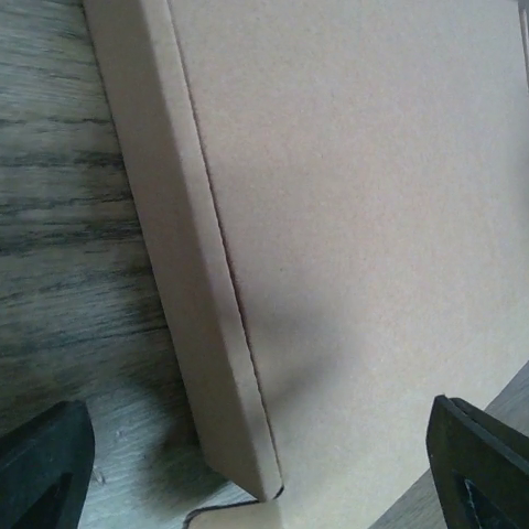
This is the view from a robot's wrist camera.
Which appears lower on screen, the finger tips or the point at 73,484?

the point at 73,484

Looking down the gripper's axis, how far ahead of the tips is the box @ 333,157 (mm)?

45mm

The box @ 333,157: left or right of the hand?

right

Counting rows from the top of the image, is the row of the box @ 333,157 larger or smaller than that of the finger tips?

smaller

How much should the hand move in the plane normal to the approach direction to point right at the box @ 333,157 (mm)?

right by 19mm, up by 50mm

